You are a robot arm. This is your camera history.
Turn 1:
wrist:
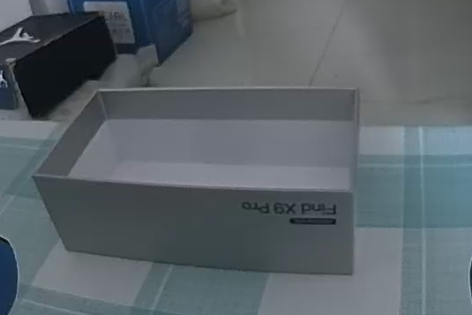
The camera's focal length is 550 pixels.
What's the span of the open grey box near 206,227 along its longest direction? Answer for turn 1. ~0.203 m
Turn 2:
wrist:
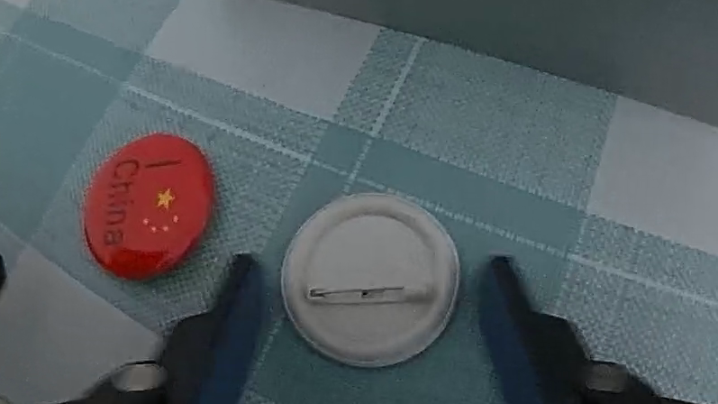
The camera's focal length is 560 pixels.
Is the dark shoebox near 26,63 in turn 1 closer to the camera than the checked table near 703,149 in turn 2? no
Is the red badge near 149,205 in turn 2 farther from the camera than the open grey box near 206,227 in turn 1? no
